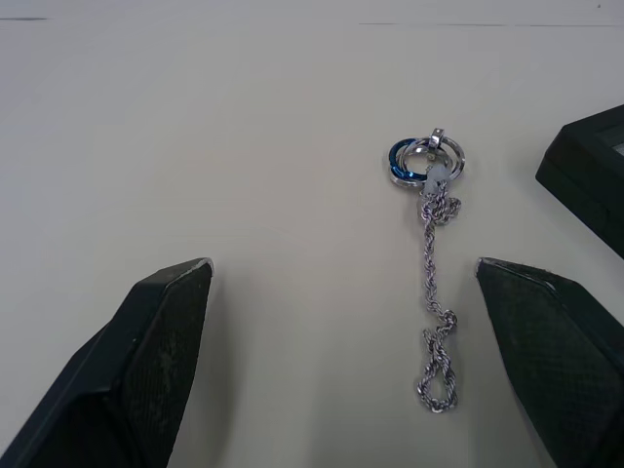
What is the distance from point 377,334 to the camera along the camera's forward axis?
9.4 cm

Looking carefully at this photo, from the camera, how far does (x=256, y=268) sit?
0.11 meters

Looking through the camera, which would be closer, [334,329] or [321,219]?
[334,329]

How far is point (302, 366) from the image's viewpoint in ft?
0.30

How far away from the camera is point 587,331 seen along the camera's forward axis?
0.06m

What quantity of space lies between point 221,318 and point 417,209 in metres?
0.06

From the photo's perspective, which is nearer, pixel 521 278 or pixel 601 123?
pixel 521 278

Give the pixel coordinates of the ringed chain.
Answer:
(430, 292)

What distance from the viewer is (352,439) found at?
0.08m

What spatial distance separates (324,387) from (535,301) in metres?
0.05

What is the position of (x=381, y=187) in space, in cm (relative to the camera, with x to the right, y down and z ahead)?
(2.2, -1.4, 12.2)

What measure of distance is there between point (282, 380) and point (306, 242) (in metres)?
0.04

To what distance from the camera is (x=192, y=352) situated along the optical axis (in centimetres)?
8.8

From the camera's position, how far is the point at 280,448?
3.15 inches

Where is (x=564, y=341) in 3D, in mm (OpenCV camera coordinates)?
(44, 19, 66)

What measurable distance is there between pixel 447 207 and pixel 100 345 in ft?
0.31

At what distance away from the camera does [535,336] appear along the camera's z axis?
0.07 metres
